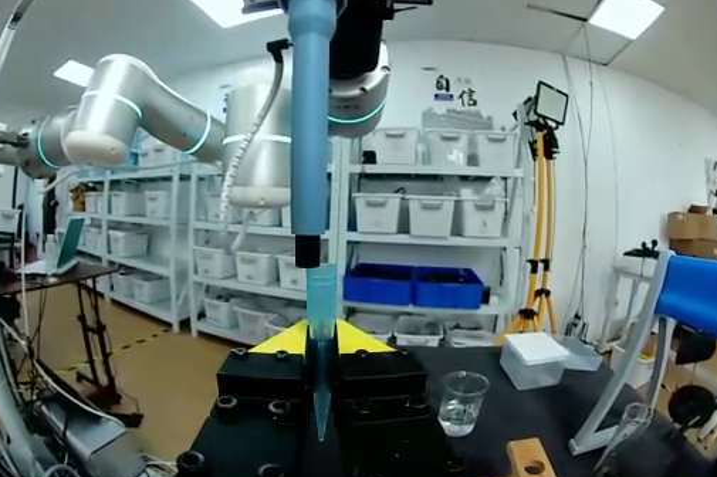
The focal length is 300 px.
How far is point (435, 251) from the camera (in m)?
2.187
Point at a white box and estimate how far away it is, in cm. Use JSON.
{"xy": [429, 209], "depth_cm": 162.0}
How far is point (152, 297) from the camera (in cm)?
247.5
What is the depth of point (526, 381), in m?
0.378
